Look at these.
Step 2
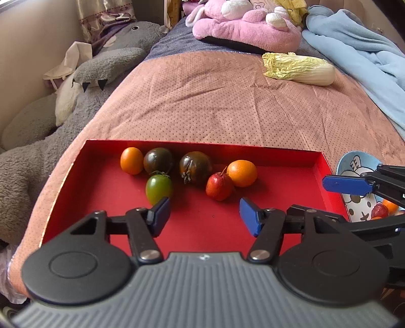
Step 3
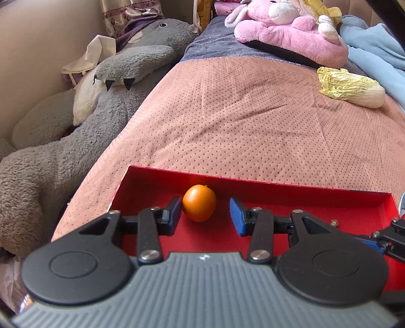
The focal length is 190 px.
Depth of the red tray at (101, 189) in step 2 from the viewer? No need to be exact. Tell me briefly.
The red tray at (101, 189) in step 2 is at a depth of 21 centimetres.
